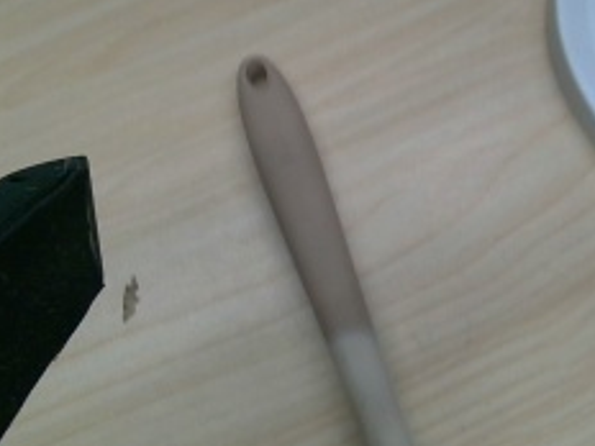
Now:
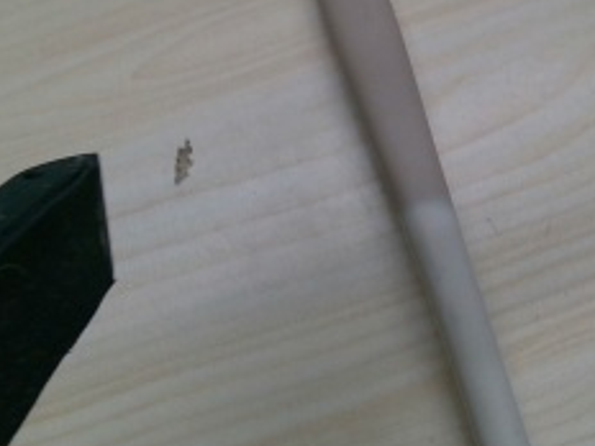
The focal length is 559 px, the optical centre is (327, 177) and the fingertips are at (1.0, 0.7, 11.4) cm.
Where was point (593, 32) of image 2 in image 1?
[499, 146]
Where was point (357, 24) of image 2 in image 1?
[280, 161]
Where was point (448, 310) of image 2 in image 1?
[372, 429]
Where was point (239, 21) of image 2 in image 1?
[177, 159]
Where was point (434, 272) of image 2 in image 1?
[361, 394]
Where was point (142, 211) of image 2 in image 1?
[93, 350]
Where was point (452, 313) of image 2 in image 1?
[375, 432]
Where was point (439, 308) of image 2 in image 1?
[366, 429]
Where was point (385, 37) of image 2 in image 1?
[306, 165]
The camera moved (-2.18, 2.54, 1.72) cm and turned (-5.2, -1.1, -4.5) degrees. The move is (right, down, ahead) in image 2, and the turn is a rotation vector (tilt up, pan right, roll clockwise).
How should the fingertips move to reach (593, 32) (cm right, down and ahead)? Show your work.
In image 1: (499, 146)
Lens distortion: small
Without the rotation = (499, 146) rotated by (5.2, 1.1, 4.5) degrees = (516, 109)
Shift in x = 516 - 593 = -77 px
Pixels from centre = 516 - 327 = 189 px
Depth = (focal length · move right - pixels from centre · move ahead) / shift = (559 · (-2.18) - 189 · 1.72) / (-77) = (-1218.62 - 325.08) / (-77) = -1543.7 / (-77) = 20.0 cm
Right of the camera = (x - centre x) · depth / focal length = (593 - 327) · 20.0 / 559 = 9.5 cm
Down from the camera = (y - centre y) · depth / focal length = (32 - 177) · 20.0 / 559 = -5.2 cm
Offset = (right, down, depth) - fingertips = (9.5, -5.2, 20.0) - (1.0, 0.7, 11.4) = (8.5, -5.9, 8.6) cm
Would the fingertips close on that exact spot? no
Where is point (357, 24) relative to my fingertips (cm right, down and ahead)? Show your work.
In image 1: (280, 161)
Lens distortion: small
Without the rotation = (280, 161) rotated by (5.2, 1.1, 4.5) degrees = (294, 107)
Shift in y = 107 - 24 = 83 px
Pixels from centre = 107 - 177 = -70 px
Depth = (focal length · move down - pixels from centre · move ahead) / shift = (559 · 2.54 - (-70) · 1.72) / 83 = (1419.86 - (-120.4)) / 83 = 1540.26 / 83 = 18.6 cm
Right of the camera = (x - centre x) · depth / focal length = (357 - 327) · 18.6 / 559 = 1.0 cm
Down from the camera = (y - centre y) · depth / focal length = (24 - 177) · 18.6 / 559 = -5.1 cm
Offset = (right, down, depth) - fingertips = (1.0, -5.1, 18.6) - (1.0, 0.7, 11.4) = (0.0, -5.8, 7.2) cm
Would the fingertips close on that exact spot? no
